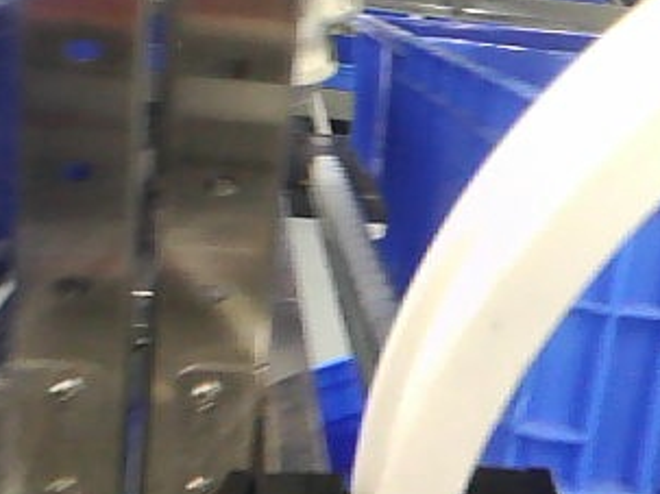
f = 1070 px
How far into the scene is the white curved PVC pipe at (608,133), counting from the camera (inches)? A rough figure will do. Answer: 4
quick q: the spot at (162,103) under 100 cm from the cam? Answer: yes
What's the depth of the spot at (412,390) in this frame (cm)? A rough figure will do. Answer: 10
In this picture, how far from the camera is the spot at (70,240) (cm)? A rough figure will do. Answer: 43
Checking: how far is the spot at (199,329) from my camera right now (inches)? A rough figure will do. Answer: 18
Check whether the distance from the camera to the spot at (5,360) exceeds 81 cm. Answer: no
